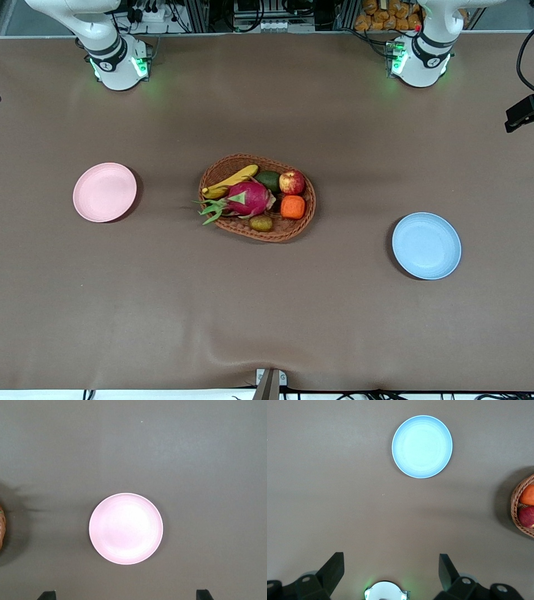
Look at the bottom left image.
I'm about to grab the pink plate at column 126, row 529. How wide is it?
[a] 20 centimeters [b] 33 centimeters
a
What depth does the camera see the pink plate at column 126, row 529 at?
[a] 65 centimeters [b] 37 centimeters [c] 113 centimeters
a
